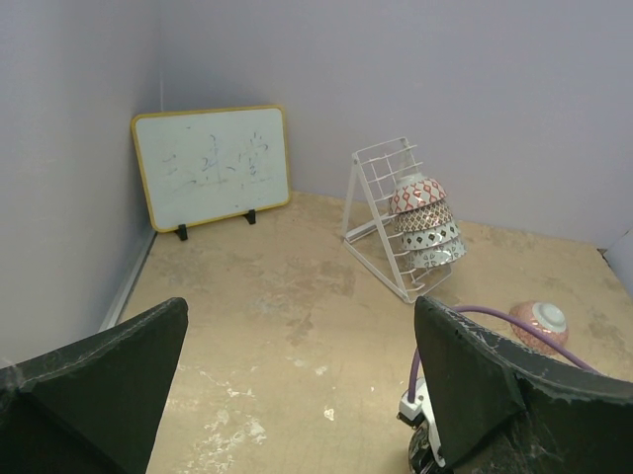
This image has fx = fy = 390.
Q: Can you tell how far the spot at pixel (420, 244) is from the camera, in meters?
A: 0.708 m
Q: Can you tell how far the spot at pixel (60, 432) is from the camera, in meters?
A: 0.075 m
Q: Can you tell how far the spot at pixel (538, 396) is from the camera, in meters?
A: 0.067 m
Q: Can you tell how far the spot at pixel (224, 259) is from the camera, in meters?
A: 0.734 m
